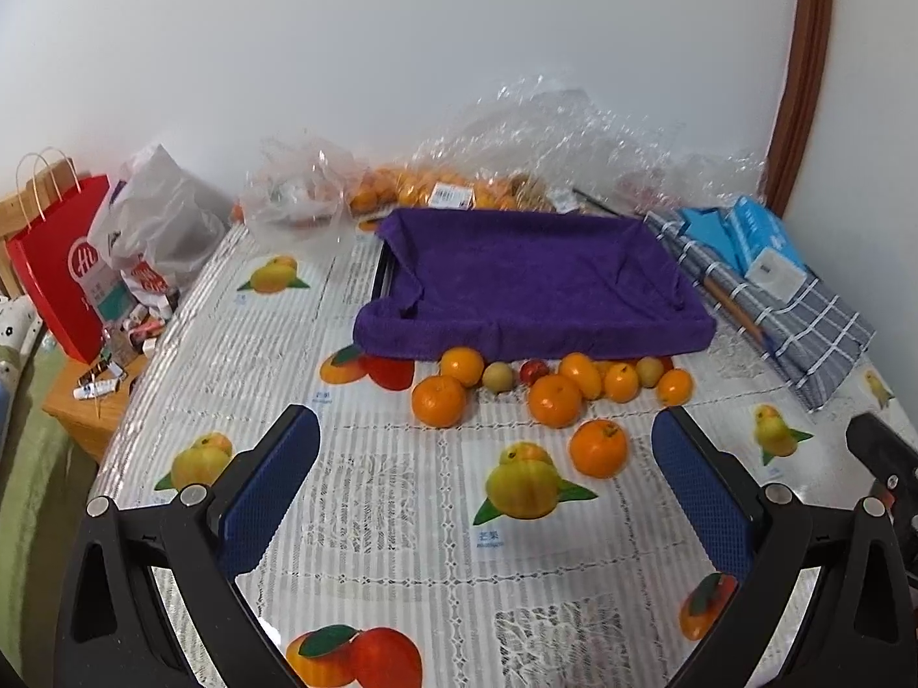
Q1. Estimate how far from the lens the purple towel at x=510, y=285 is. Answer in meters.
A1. Somewhere near 0.427 m.

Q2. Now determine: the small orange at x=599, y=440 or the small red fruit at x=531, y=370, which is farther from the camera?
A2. It's the small red fruit.

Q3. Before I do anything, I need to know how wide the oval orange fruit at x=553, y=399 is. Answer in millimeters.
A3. Close to 41 mm.

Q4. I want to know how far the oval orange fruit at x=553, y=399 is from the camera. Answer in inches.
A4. It's 11.2 in away.

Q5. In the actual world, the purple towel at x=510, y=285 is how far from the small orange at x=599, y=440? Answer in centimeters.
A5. Estimated: 21.3 cm.

